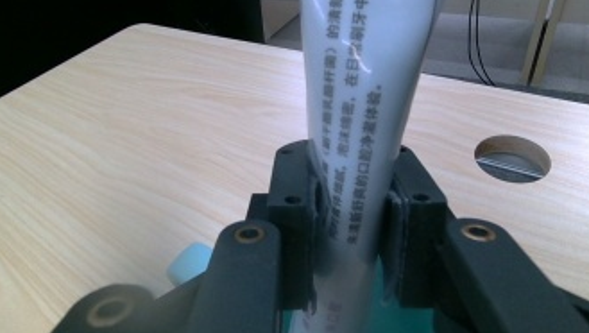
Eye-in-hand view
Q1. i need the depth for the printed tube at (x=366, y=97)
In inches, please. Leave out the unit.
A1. 2.9

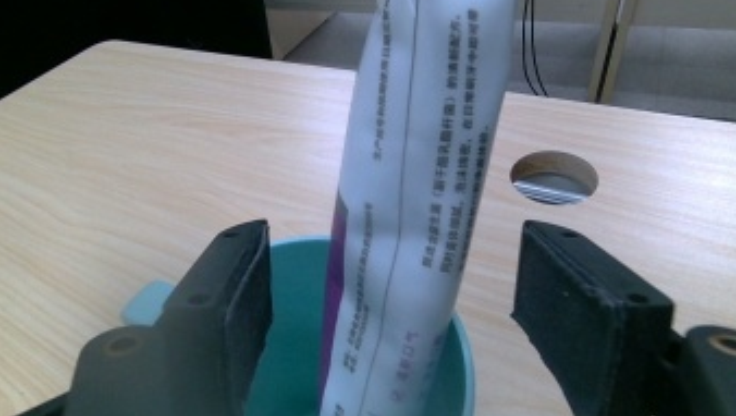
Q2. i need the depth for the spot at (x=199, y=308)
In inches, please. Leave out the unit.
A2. 2.7

